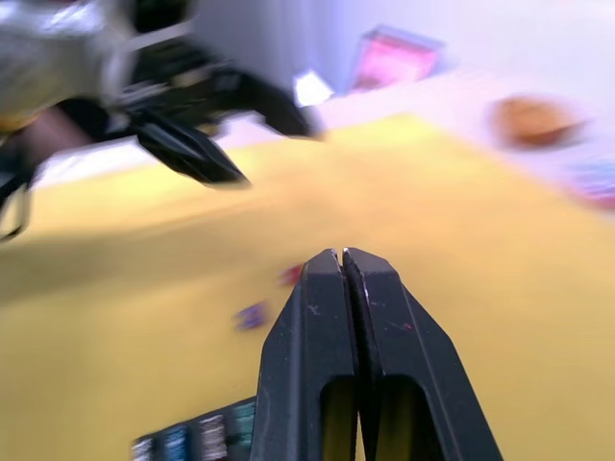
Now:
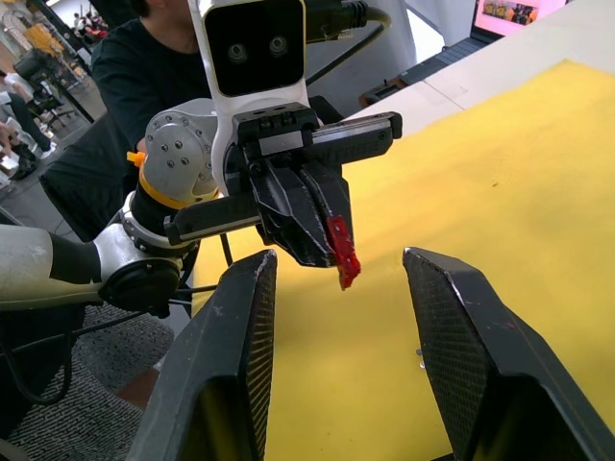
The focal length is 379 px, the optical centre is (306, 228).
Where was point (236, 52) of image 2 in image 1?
out of view
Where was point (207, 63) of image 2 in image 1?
out of view
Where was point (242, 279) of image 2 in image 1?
on the gripper
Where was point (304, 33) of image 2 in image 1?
out of view
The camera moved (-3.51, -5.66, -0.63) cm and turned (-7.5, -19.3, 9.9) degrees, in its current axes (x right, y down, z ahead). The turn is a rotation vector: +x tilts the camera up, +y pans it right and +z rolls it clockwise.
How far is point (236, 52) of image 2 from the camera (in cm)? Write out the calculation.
In image 1: out of view, so can't triangulate
Depth by eye ≈ 15.3 cm
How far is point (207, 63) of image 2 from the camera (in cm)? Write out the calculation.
In image 1: out of view, so can't triangulate
Depth by eye ≈ 15.6 cm
